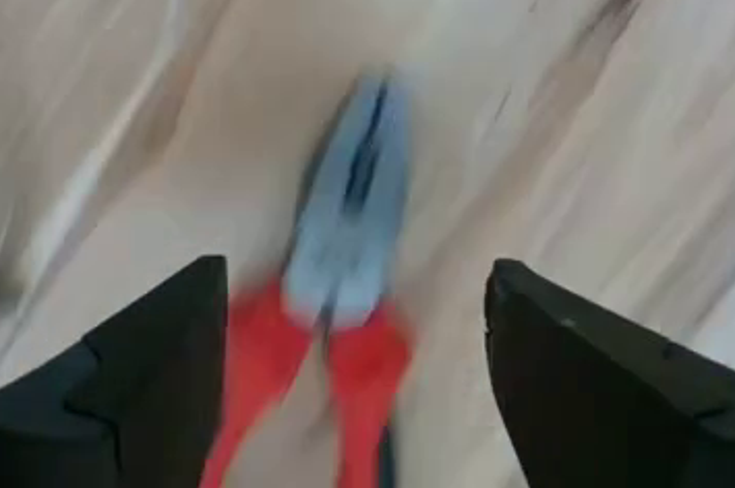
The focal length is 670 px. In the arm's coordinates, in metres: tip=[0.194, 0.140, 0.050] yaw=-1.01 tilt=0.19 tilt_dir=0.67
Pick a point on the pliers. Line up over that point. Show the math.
Pliers: pixel (321, 300)
Where the gripper would land: (352, 235)
Offset right in the image ~ -0.007 m
Offset up in the image ~ -0.015 m
Image right, in the arm's axes = (cos(yaw), sin(yaw)) = (cos(-1.01), sin(-1.01)) = (0.532, -0.847)
Image up, in the arm's axes = (-sin(yaw), cos(yaw)) = (0.847, 0.532)
Move = offset right * image right + offset up * image up = -0.007 * (0.532, -0.847) + (-0.015) * (0.847, 0.532) = (-0.016, -0.002) m
Target = tip + move = (0.194, 0.140) + (-0.016, -0.002) = (0.178, 0.138) m
Length of the move = sqrt((-0.016)**2 + (-0.002)**2) = 0.016 m
Already lined up (within 0.02 m)? 0.016 < 0.02, so yes
